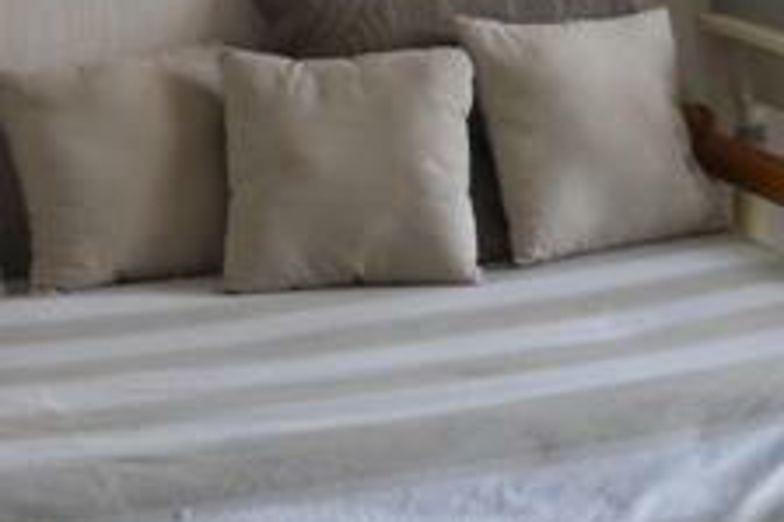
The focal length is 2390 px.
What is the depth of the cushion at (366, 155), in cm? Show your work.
Edges: (226, 170), (472, 170)
True size ~ 36.5 cm
Apparent size = 472 - 226 = 246 px
Distance from the camera = focal length * true size / apparent size = 2390 * 36.5 / 246 = 354.6 cm
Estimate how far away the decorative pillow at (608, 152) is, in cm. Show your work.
Edges: (566, 22), (619, 249)
True size ~ 36.2 cm
Apparent size = sqrt((619 - 566)**2 + (249 - 22)**2) = 233 px
Distance from the camera = focal length * true size / apparent size = 2390 * 36.2 / 233 = 371.3 cm
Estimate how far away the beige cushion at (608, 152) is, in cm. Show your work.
Edges: (566, 22), (619, 249)
True size ~ 36.2 cm
Apparent size = sqrt((619 - 566)**2 + (249 - 22)**2) = 233 px
Distance from the camera = focal length * true size / apparent size = 2390 * 36.2 / 233 = 371.3 cm
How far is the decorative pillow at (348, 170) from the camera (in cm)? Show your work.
Edges: (225, 170), (471, 170)
True size ~ 36.5 cm
Apparent size = 471 - 225 = 246 px
Distance from the camera = focal length * true size / apparent size = 2390 * 36.5 / 246 = 354.6 cm
